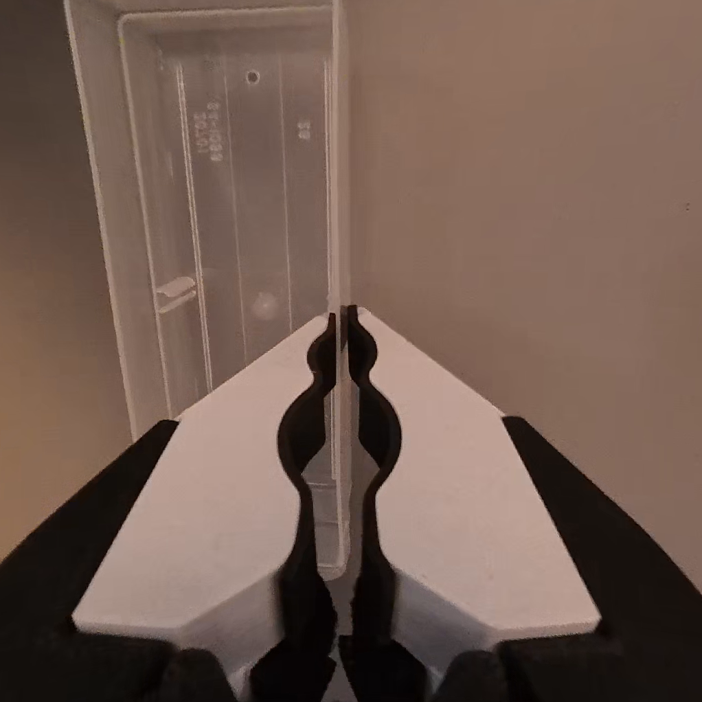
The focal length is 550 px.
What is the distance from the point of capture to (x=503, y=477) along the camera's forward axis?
0.083 meters

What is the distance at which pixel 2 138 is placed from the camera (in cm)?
18.3

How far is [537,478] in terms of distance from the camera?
8.3 cm

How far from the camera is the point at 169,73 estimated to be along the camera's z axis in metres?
0.158

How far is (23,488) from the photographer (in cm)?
22.0

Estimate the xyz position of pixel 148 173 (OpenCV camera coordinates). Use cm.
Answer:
(-5.6, -4.9, 15.5)

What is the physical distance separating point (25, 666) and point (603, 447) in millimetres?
175

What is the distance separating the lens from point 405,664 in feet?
0.705

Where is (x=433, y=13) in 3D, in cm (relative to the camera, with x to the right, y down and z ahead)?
(2.4, -9.5, 15.9)

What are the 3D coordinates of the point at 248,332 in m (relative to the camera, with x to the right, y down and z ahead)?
(-0.033, -0.006, 0.182)

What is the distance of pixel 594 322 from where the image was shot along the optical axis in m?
0.176

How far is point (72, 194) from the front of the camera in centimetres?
18.6

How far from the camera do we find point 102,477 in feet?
0.276
